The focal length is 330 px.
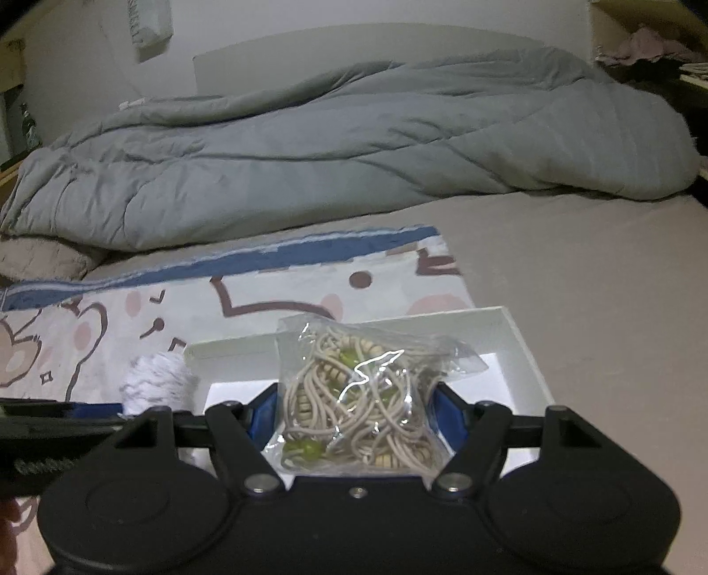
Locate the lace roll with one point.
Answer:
[155, 381]

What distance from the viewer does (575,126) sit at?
1.634ft

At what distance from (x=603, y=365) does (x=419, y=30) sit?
1020 mm

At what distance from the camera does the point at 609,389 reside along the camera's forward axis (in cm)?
23.3

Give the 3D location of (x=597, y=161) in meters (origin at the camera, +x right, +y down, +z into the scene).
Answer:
(0.472, -0.289, 0.485)

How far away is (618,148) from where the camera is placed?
48.2 centimetres

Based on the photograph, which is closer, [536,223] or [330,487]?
[330,487]

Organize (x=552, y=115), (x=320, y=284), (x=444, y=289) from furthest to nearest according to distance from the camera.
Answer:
(x=552, y=115) → (x=320, y=284) → (x=444, y=289)

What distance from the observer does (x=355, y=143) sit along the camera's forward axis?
50.5 cm

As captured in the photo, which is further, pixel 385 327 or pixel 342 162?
pixel 342 162

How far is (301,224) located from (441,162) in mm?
260

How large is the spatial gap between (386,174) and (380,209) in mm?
63

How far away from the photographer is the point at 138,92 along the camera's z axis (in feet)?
2.48

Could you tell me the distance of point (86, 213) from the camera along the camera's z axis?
46.4cm

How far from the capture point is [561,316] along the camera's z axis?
31.0 cm

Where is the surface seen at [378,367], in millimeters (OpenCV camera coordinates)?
(7, 25, 131)

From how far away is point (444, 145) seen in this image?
0.50 meters

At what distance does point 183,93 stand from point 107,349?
36.86 inches
